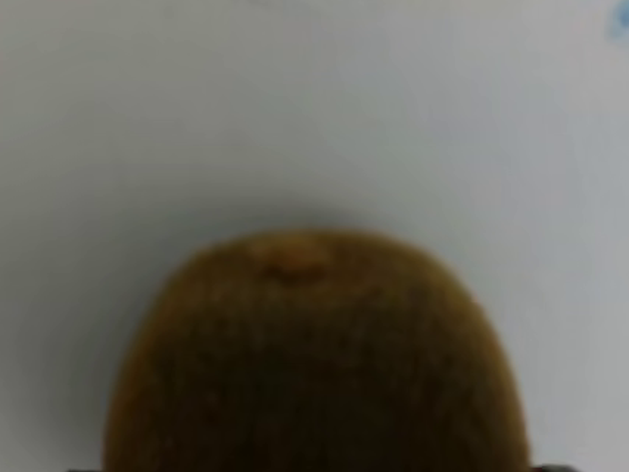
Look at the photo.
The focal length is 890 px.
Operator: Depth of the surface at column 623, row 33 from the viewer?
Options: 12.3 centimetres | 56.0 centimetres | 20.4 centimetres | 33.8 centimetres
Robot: 12.3 centimetres
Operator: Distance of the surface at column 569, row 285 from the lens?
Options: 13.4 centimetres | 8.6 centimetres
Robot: 13.4 centimetres
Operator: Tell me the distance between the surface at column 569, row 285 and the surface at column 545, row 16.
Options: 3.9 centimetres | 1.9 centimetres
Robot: 3.9 centimetres
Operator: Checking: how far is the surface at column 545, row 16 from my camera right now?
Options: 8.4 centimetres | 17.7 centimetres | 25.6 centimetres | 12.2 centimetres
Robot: 12.2 centimetres
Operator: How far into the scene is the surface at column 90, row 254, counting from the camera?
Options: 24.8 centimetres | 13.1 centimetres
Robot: 13.1 centimetres
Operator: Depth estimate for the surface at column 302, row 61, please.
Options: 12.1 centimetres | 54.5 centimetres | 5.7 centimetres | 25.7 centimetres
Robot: 12.1 centimetres
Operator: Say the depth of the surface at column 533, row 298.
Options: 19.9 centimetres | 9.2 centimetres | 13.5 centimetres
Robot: 13.5 centimetres
